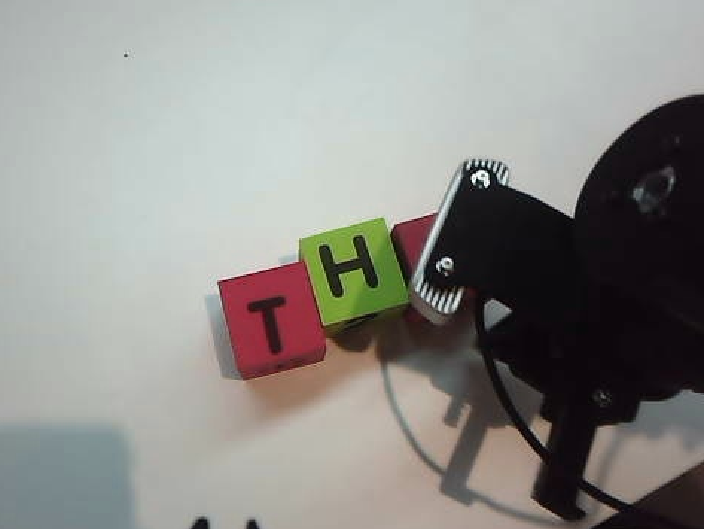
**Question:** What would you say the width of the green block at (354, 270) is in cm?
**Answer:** 4.9

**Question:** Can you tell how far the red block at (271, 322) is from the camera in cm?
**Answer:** 36.6

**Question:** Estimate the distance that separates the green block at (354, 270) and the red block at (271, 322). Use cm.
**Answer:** 5.4

